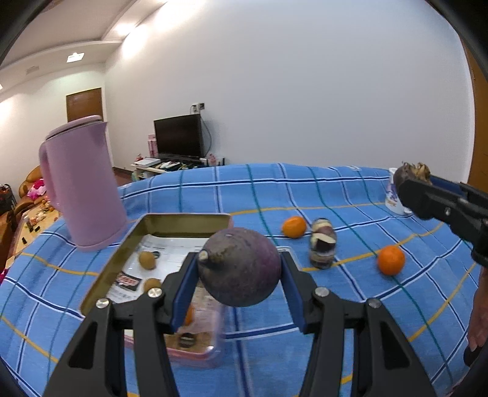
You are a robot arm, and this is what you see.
**Which way should the tall pink kettle slide to reach the farther side edge of the photo, left or right?**
right

**Suppose the wrist-camera picture is spun 180 degrees. Of the round purple fruit located at [239, 264] or the tall pink kettle, which ends up closer to the image's bottom?**
the tall pink kettle

**When the tall pink kettle and the round purple fruit located at [239, 264] are slid together sideways, which edge of the round purple fruit located at [239, 264] makes contact, left or right?**
left

**If the true camera distance of the tall pink kettle were mistakenly recorded as the distance of the round purple fruit located at [239, 264], would the recorded value for the round purple fruit located at [239, 264] be too low or too high?**
too high

**If a flash went off at the camera, which object would its light reach first, the tall pink kettle or the round purple fruit located at [239, 264]?**
the round purple fruit

**With image rows numbered from the top starting at zero, is the row number of the tall pink kettle smaller than that of the round purple fruit located at [239, 264]?**
yes

